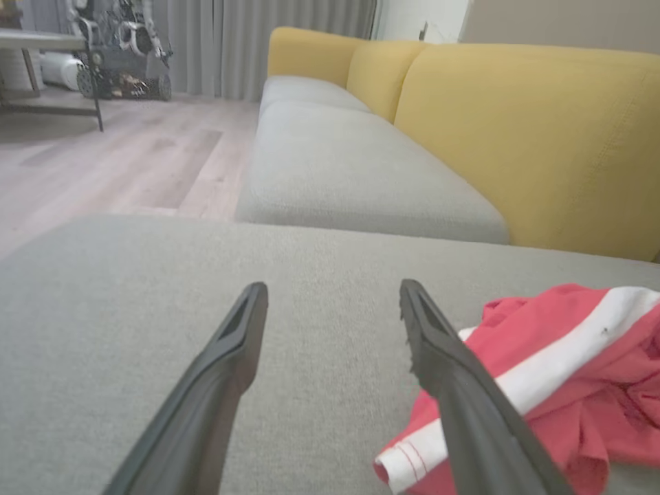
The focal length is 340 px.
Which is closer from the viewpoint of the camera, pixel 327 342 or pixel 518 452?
pixel 518 452

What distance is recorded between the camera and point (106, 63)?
2.65 metres

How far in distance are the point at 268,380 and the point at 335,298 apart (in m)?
0.11

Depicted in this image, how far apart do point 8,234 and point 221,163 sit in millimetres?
947

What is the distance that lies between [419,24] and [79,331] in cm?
256.1

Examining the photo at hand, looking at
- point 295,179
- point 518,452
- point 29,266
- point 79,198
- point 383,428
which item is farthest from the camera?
point 79,198

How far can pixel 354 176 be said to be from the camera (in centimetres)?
70.2

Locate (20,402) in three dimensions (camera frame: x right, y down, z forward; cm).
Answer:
(-19.6, 9.8, 19.9)

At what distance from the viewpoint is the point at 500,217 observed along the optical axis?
2.387ft

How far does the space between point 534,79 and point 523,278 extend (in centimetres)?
58.6

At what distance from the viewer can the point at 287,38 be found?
2.60 meters

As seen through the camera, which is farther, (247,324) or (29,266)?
(29,266)

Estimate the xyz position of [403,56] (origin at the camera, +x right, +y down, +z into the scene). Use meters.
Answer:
(0.345, -0.893, 1.583)

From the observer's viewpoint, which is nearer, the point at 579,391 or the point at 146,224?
the point at 579,391

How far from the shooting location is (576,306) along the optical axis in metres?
0.24

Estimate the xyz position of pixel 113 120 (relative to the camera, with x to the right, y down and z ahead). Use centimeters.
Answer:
(-138.6, -81.3, 214.6)

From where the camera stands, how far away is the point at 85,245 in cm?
35.9

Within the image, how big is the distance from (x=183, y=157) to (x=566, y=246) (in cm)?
169.9

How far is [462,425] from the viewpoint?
0.208 ft

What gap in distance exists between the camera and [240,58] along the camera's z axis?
334.1 centimetres

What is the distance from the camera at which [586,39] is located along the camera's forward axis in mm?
949

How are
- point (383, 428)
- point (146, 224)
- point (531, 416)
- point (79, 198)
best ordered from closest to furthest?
point (531, 416)
point (383, 428)
point (146, 224)
point (79, 198)

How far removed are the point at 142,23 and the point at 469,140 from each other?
118.59 inches
